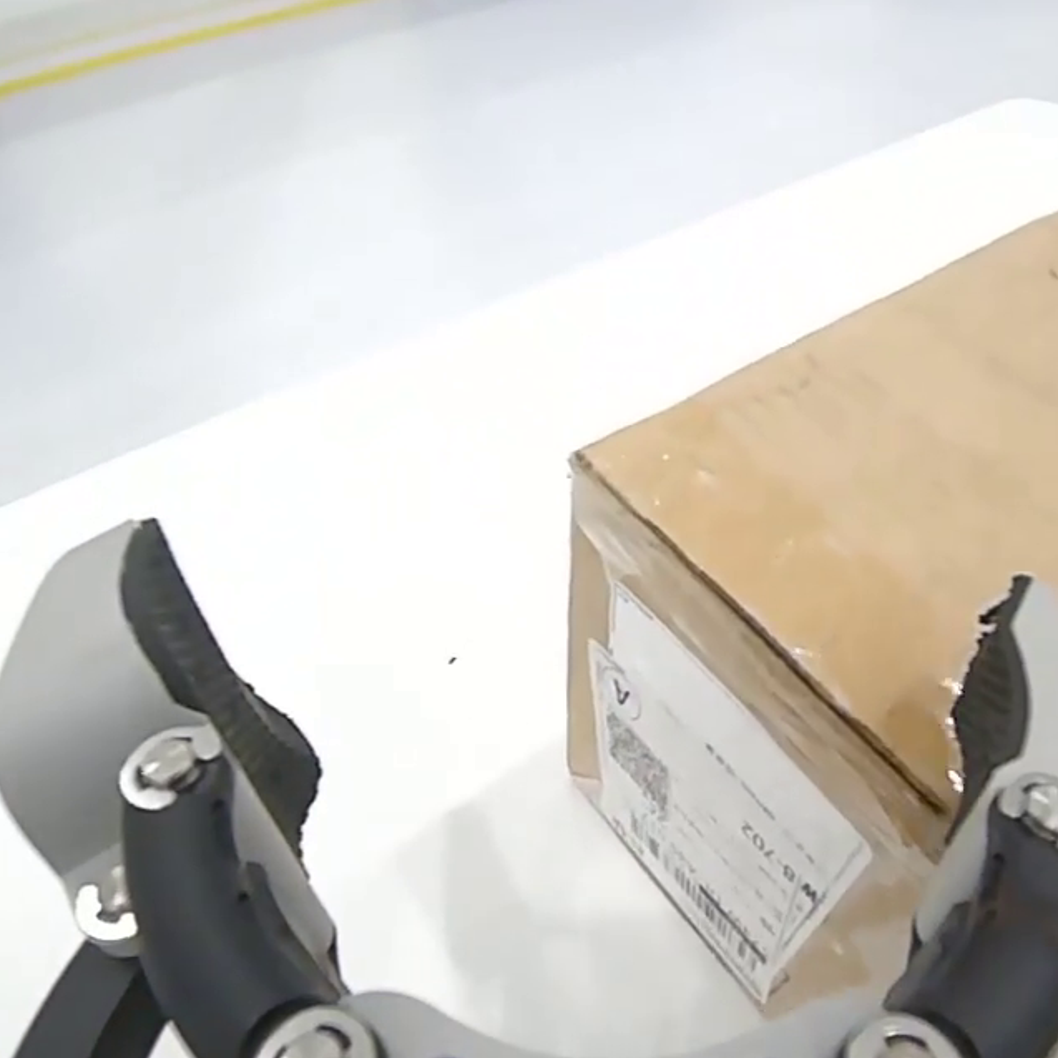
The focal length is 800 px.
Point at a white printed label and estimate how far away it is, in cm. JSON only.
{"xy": [703, 796], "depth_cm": 18.8}
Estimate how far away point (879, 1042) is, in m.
0.058
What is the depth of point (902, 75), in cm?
219.7
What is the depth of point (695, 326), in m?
0.452
